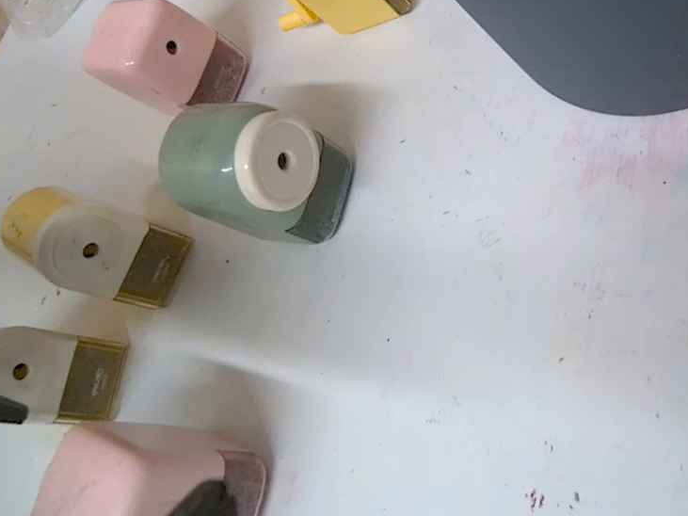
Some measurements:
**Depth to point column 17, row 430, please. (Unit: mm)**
532 millimeters

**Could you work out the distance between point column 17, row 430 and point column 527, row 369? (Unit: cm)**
39 centimeters

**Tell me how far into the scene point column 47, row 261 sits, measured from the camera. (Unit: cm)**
41 centimeters

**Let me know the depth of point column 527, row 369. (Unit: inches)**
11 inches

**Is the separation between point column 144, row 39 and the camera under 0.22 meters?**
no

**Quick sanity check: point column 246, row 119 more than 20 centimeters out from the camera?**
yes

